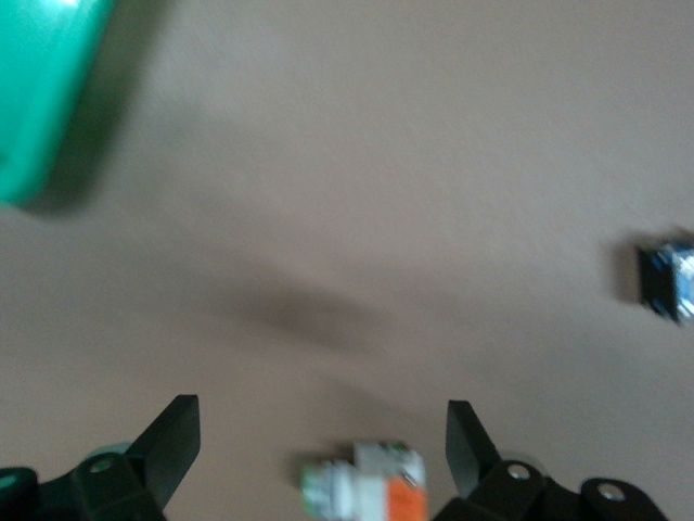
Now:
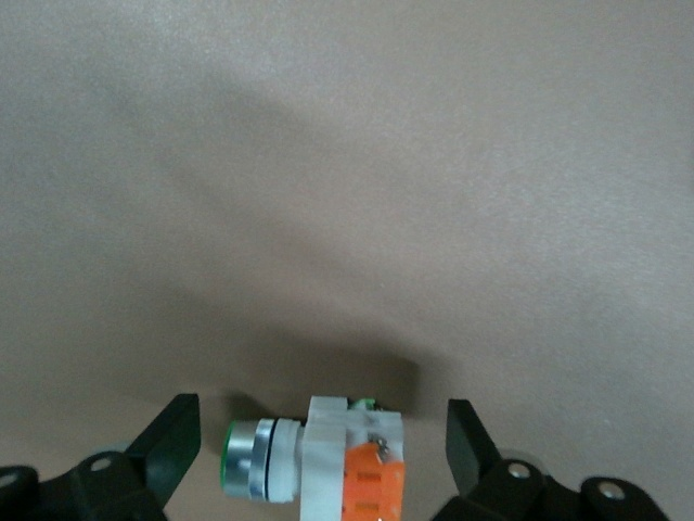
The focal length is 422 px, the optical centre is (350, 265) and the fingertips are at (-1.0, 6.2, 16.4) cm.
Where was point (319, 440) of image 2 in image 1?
[364, 474]
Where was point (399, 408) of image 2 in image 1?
[416, 445]
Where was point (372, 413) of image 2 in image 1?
[398, 452]
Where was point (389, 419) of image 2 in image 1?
[411, 455]
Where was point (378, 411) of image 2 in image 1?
[403, 451]
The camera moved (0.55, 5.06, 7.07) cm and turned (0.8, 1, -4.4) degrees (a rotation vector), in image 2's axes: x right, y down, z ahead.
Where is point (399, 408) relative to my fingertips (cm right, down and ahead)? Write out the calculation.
In image 1: (416, 445)
Lens distortion: small
With the camera's turn undone = (416, 445) rotated by (-0.8, -1, 4.4) degrees = (395, 456)
Disparity in y = 456 - 408 = 48 px
Pixels from centre = 456 - 265 = 191 px
Depth = (focal length * move down - pixels from centre * move ahead) / disparity = (422 * 5.06 - 191 * 7.07) / 48 = (2135.32 - 1350.37) / 48 = 784.95 / 48 = 16.4 cm
Right of the camera = (x - centre x) * depth / focal length = (399 - 350) * 16.4 / 422 = 1.9 cm
Down from the camera = (y - centre y) * depth / focal length = (408 - 265) * 16.4 / 422 = 5.6 cm
Offset = (right, down, depth) - fingertips = (1.9, 5.6, 16.4) - (-1.0, 6.2, 16.4) = (2.9, -0.6, 0.0) cm
Would the fingertips close on that exact spot? maybe
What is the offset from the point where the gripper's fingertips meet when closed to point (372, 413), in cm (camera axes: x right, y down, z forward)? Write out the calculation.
In image 1: (398, 452)
Lens distortion: small
With the camera's turn undone = (398, 452) rotated by (-0.8, -1, 4.4) degrees = (376, 462)
Disparity in y = 462 - 413 = 49 px
Pixels from centre = 462 - 265 = 197 px
Depth = (focal length * move down - pixels from centre * move ahead) / disparity = (422 * 5.06 - 197 * 7.07) / 49 = (2135.32 - 1392.79) / 49 = 742.53 / 49 = 15.2 cm
Right of the camera = (x - centre x) * depth / focal length = (372 - 350) * 15.2 / 422 = 0.8 cm
Down from the camera = (y - centre y) * depth / focal length = (413 - 265) * 15.2 / 422 = 5.3 cm
Offset = (right, down, depth) - fingertips = (0.8, 5.3, 15.2) - (-1.0, 6.2, 16.4) = (1.8, -0.9, -1.2) cm
Would the fingertips close on that exact spot? yes
